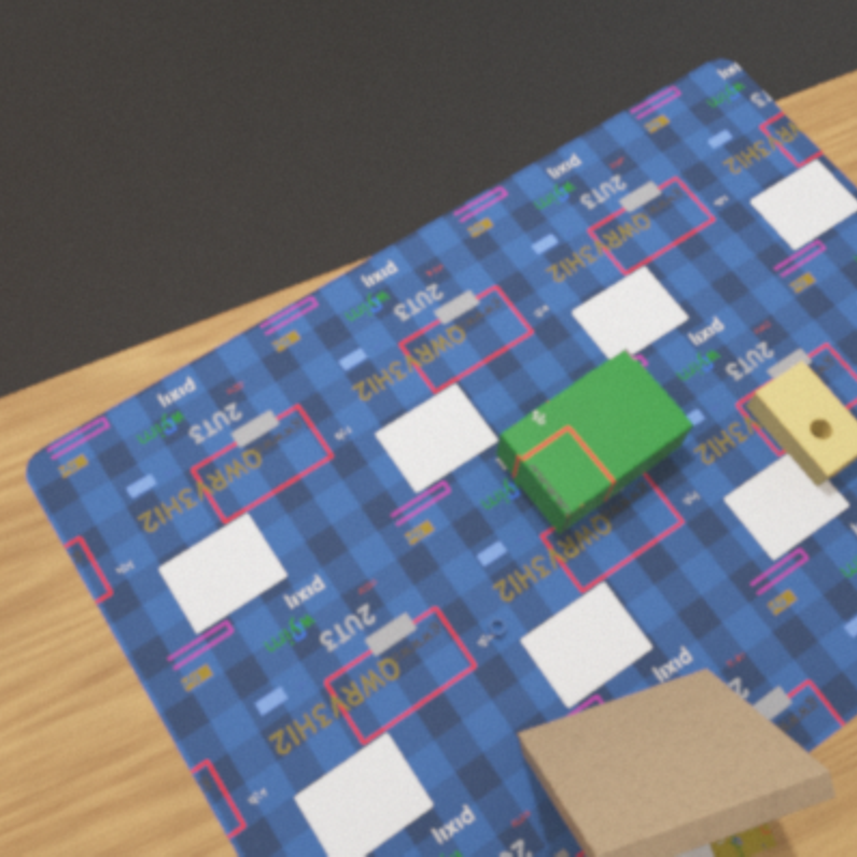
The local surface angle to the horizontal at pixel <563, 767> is 59°.
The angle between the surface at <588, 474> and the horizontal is 0°.
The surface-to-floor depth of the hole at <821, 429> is 2.1 cm.
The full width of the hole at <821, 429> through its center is 1.4 cm.
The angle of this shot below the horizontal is 69°.
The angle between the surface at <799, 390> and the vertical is 90°.
